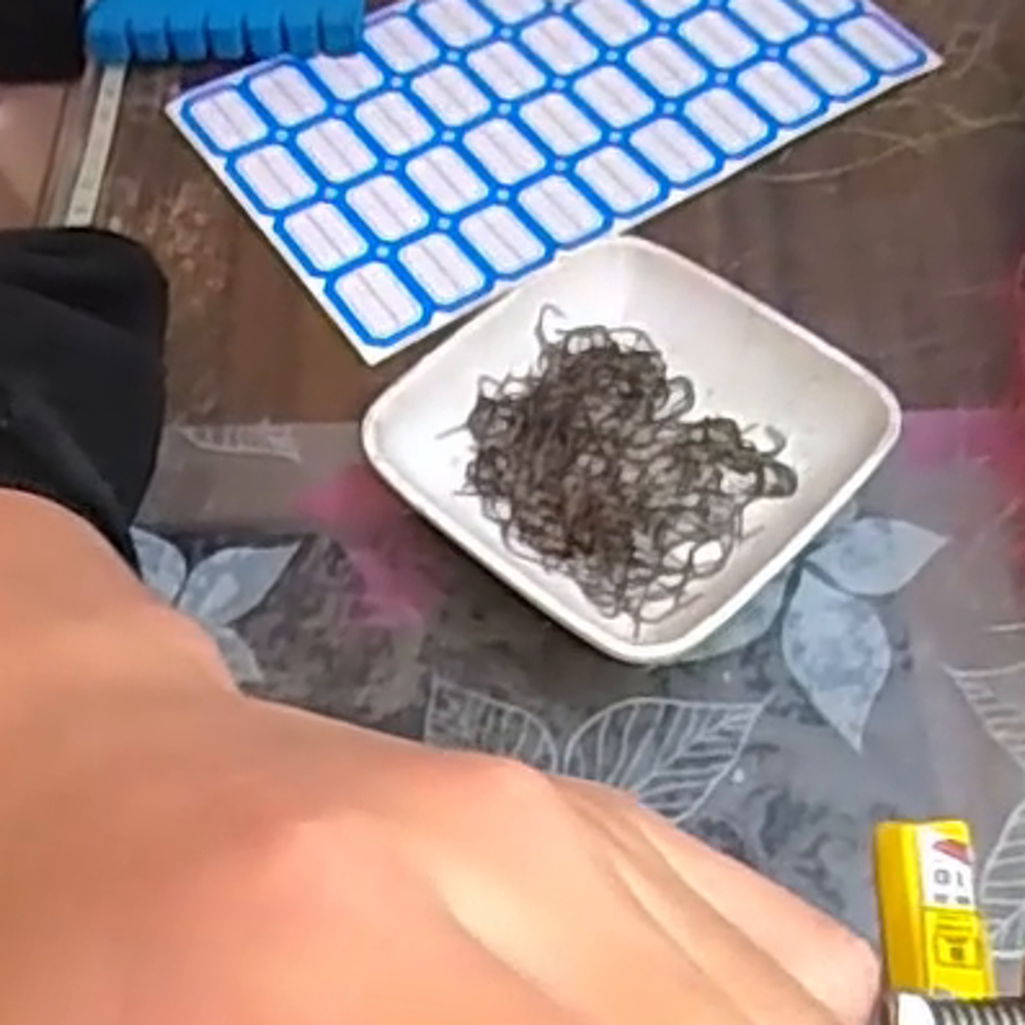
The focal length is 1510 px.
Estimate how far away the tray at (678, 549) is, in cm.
35.8
